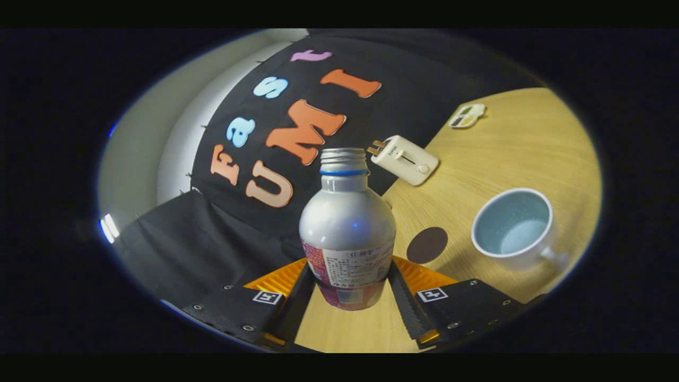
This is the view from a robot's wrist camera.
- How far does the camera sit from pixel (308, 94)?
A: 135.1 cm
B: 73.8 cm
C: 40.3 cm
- B
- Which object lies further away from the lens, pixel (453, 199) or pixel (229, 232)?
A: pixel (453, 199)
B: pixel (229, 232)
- B
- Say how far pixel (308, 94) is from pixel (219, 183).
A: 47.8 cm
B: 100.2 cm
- B
